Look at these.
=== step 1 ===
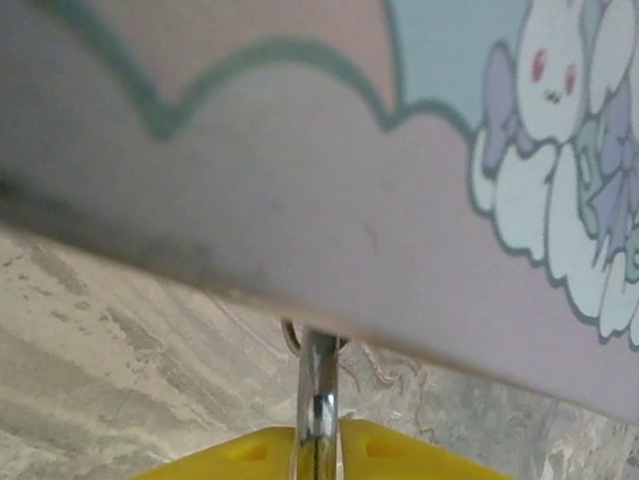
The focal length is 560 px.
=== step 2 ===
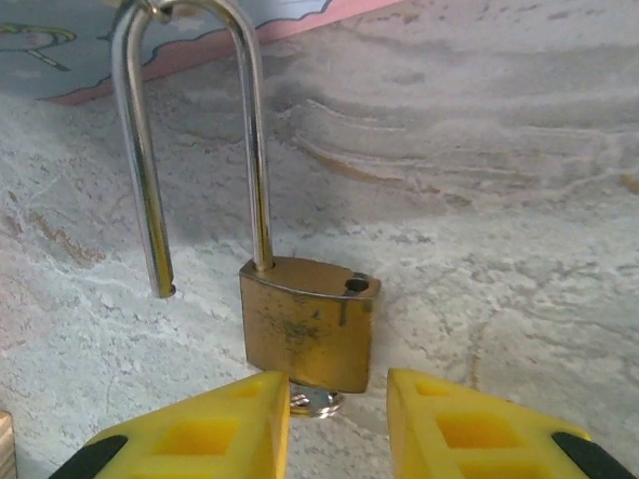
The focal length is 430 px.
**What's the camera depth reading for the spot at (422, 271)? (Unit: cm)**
The range from the camera to the spot at (422, 271) is 9.3 centimetres.

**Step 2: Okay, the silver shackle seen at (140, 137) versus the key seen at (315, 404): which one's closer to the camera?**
Between the silver shackle seen at (140, 137) and the key seen at (315, 404), the one closer to the camera is the silver shackle.

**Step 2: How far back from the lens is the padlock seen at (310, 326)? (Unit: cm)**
The padlock seen at (310, 326) has a depth from the camera of 8.6 centimetres.

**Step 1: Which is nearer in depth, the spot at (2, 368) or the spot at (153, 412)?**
Looking at the spot at (2, 368) and the spot at (153, 412), the camera sits closer to the spot at (2, 368).

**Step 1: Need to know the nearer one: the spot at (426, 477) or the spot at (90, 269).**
Depth-wise, of the spot at (426, 477) and the spot at (90, 269), the nearer is the spot at (426, 477).

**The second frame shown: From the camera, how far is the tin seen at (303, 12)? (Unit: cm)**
The camera sees the tin seen at (303, 12) at a depth of 8.7 centimetres.

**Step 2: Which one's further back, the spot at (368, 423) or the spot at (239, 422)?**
Comparing the spot at (239, 422) and the spot at (368, 423), the more distant object is the spot at (368, 423).

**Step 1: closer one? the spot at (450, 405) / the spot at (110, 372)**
Between the spot at (450, 405) and the spot at (110, 372), the one more in the foreground is the spot at (110, 372).

